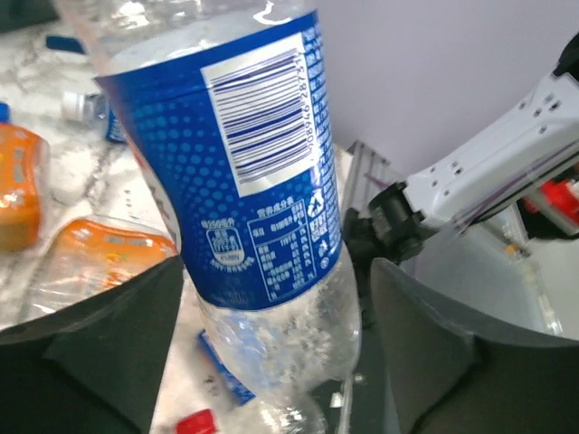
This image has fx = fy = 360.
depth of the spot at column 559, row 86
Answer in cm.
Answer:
Roughly 33.6 cm
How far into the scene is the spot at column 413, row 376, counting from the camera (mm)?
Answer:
Roughly 67 mm
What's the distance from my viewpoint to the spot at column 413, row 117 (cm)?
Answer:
Roughly 69.6 cm
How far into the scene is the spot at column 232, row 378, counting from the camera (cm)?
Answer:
Roughly 31.9 cm
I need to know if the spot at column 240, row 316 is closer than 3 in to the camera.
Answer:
No
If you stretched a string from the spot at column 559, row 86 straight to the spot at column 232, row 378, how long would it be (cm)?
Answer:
Roughly 41.3 cm
